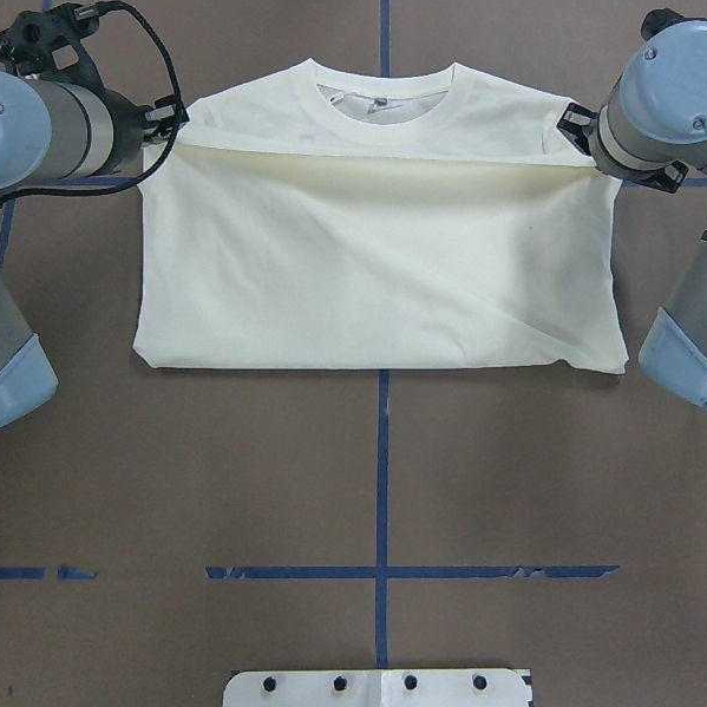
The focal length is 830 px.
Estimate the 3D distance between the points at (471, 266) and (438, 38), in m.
0.30
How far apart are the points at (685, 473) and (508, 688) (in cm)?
25.8
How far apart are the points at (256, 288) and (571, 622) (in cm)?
43.6
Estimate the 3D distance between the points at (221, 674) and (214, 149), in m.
0.50
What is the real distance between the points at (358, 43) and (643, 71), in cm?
50.7
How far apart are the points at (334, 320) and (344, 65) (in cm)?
31.3
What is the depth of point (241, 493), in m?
0.78
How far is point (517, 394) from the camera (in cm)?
82.0
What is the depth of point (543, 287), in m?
0.83
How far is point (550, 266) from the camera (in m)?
0.84
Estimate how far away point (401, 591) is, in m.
0.75
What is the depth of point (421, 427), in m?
0.81
